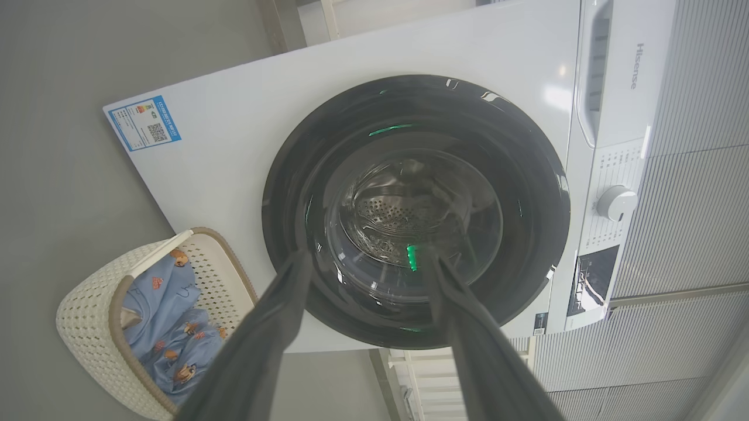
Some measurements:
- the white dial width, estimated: 54 millimetres
